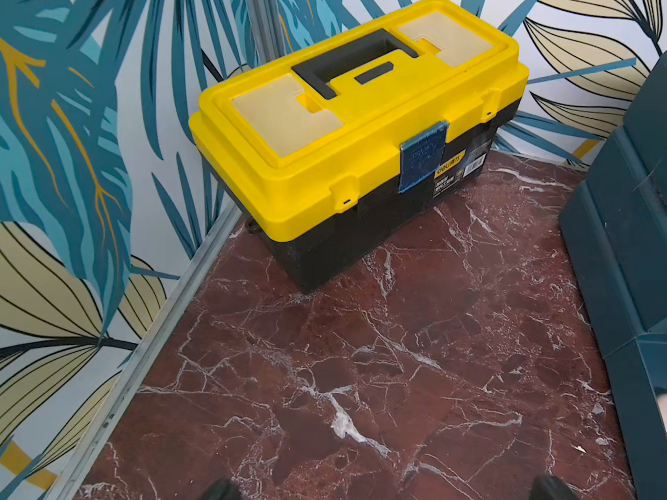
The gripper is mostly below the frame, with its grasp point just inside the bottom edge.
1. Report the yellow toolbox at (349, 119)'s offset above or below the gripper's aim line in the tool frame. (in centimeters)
You'd move 7.3 centimeters up.
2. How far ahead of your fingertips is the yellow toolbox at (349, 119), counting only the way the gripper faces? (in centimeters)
29.8 centimeters from the fingertips.
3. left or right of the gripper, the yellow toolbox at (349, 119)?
Left, judging by the image.
